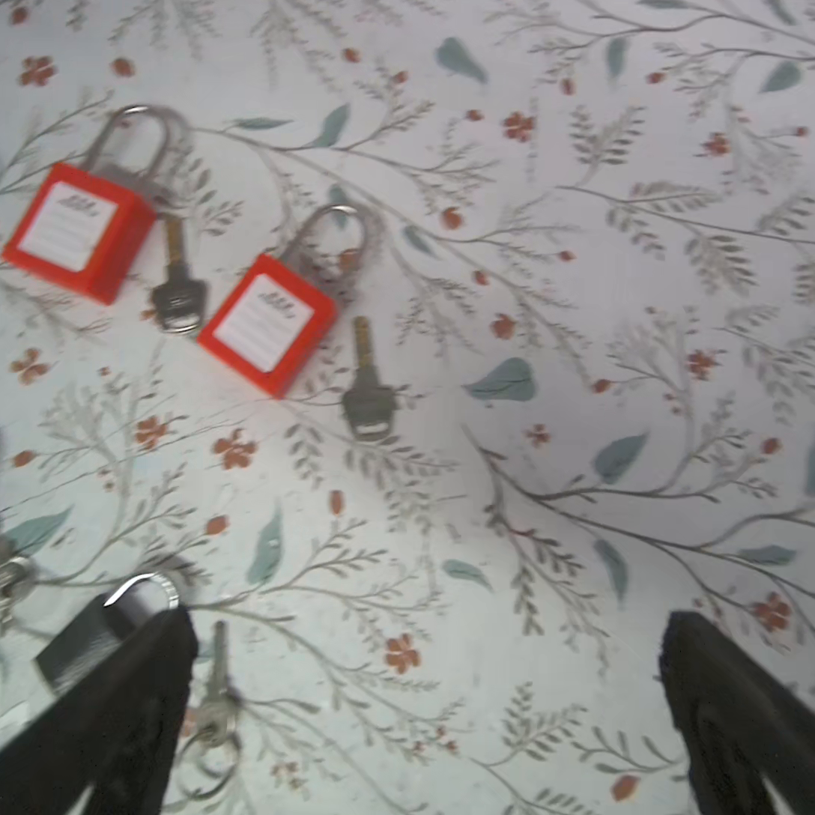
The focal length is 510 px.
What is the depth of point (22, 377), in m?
0.21
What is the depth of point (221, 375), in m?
0.22
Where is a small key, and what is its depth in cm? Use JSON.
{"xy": [369, 402], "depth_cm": 22.5}
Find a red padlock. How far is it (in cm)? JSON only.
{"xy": [74, 243], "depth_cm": 20.7}
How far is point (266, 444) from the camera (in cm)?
21.7
